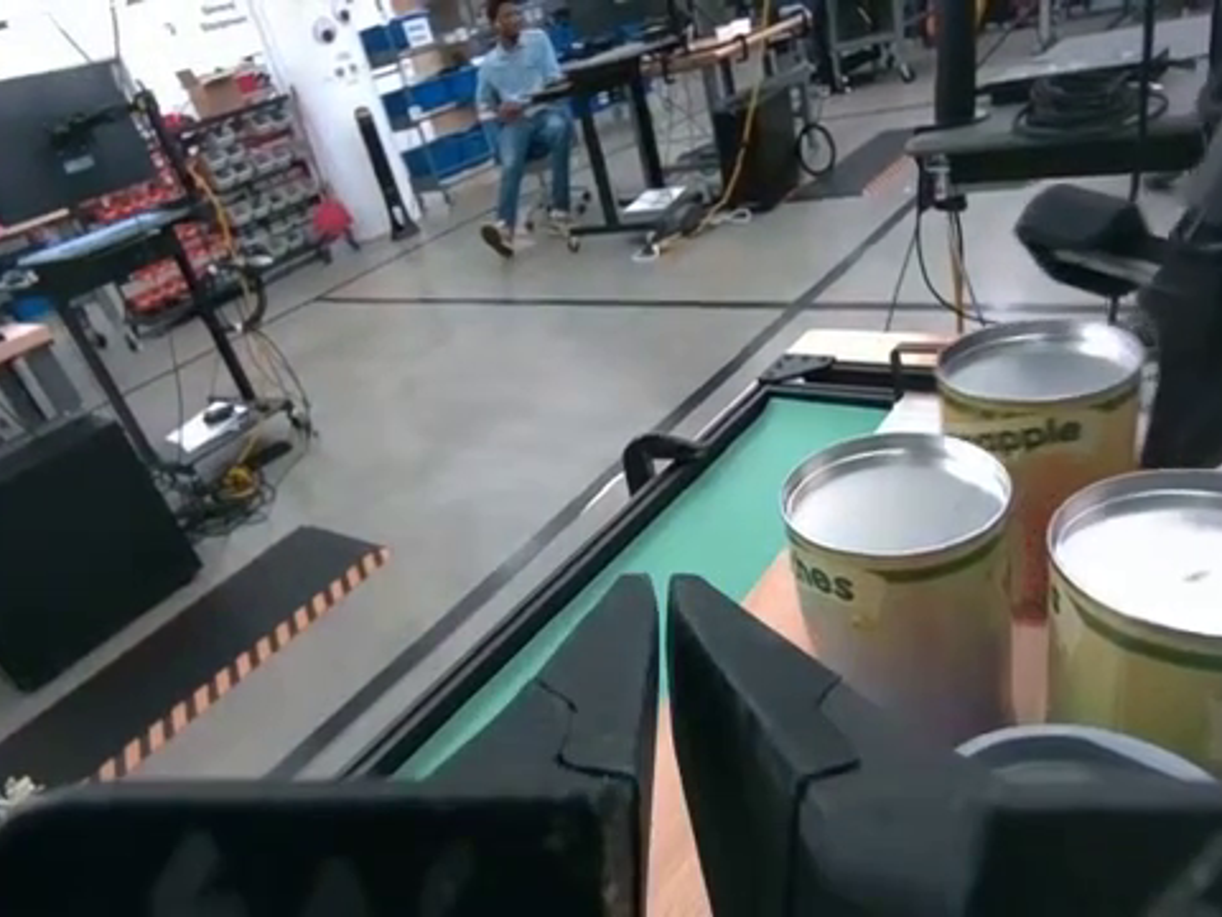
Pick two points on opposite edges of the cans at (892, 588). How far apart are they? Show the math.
Physical size ≈ 6.1 cm
Opposite edges: (794, 587), (1010, 590)
Size in the image = √((1010 - 794)² + (590 - 587)²) = 216 px
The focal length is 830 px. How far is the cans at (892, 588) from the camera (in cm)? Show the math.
Distance = focal length × physical size / size in the image = 830 × 6.1 / 216 = 23.4 cm
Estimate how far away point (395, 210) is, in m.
6.17
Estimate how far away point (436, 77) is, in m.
6.12
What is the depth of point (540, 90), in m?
4.55
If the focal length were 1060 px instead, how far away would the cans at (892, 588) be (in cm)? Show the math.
Distance = focal length × physical size / size in the image = 1060 × 6.1 / 216 = 29.9 cm
